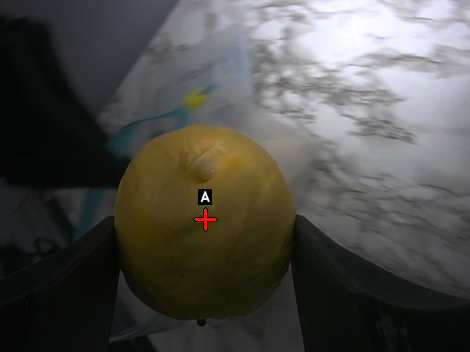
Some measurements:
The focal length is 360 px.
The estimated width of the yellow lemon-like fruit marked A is 0.063 m.
